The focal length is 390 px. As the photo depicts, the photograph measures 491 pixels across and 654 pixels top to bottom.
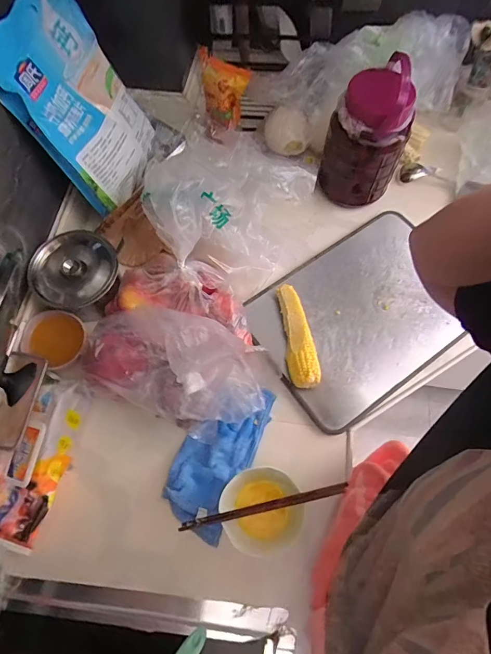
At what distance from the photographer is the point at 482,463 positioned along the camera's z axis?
28.4 centimetres

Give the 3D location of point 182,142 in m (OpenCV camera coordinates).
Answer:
(-0.138, -0.405, 0.849)

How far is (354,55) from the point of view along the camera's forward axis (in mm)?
657

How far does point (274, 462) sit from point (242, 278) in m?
0.32

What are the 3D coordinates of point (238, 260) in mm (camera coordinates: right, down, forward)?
(-12, -118, 682)

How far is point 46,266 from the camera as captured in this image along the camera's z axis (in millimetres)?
685

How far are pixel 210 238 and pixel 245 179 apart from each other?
11.1 cm

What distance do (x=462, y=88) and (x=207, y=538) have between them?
0.96 metres

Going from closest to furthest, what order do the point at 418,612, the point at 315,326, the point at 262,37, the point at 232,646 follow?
the point at 418,612, the point at 232,646, the point at 315,326, the point at 262,37

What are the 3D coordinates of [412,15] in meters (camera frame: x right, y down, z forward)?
(0.272, -0.509, 0.634)

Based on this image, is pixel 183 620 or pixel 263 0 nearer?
pixel 183 620

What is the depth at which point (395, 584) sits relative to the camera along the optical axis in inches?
11.83

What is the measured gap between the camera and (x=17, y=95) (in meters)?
0.58

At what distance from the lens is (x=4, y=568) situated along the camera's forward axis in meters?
0.59

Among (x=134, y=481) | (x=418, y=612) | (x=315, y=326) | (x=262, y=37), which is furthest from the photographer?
(x=262, y=37)

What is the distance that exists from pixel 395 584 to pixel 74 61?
2.857ft

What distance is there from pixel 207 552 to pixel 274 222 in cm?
61.5

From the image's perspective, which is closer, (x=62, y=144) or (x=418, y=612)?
(x=418, y=612)

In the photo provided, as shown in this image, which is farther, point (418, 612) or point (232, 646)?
point (232, 646)

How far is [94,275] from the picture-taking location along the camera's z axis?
0.71 m

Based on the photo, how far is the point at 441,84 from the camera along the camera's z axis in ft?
2.51

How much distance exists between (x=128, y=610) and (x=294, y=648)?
0.801 ft

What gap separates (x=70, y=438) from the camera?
2.083 feet
